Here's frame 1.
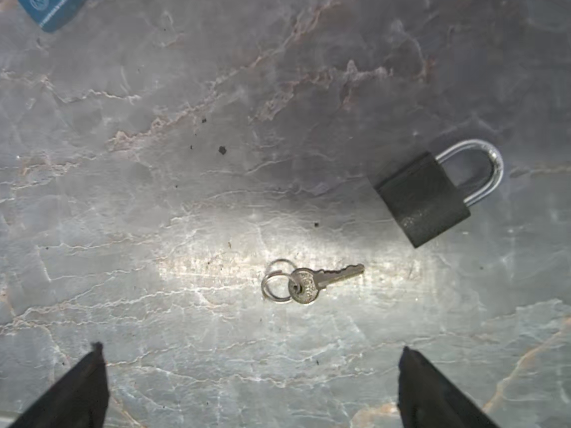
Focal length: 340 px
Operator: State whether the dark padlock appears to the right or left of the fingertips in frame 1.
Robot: right
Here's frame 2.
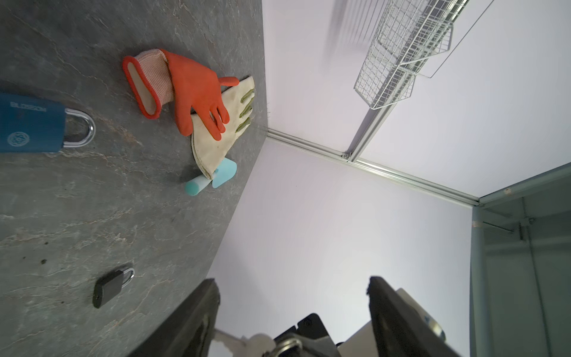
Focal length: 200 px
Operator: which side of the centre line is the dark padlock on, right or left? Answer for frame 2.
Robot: left
